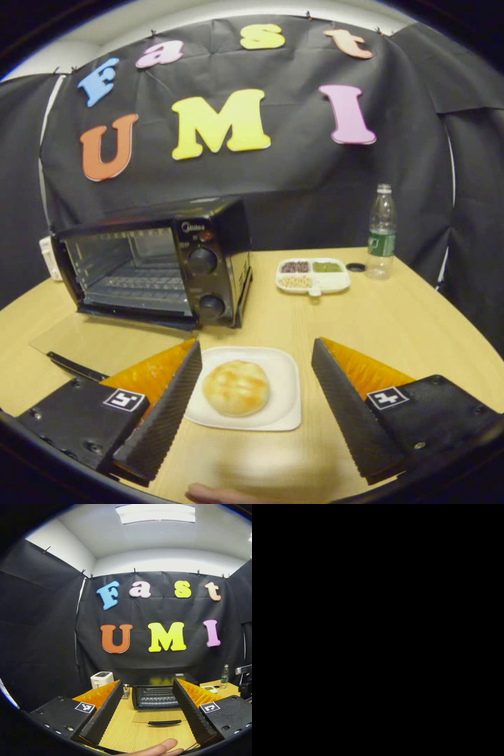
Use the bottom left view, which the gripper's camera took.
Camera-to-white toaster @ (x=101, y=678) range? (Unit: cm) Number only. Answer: 65
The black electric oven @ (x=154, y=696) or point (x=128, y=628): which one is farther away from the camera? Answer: point (x=128, y=628)
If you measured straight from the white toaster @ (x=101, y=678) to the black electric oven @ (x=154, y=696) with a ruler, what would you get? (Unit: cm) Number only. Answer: 35
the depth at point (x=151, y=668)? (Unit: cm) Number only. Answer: 88
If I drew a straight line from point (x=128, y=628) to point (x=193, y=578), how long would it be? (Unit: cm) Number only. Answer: 99
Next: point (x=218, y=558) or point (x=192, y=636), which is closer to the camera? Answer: point (x=192, y=636)
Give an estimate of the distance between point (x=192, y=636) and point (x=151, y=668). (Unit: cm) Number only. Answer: 50
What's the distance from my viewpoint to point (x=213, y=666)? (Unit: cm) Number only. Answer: 74
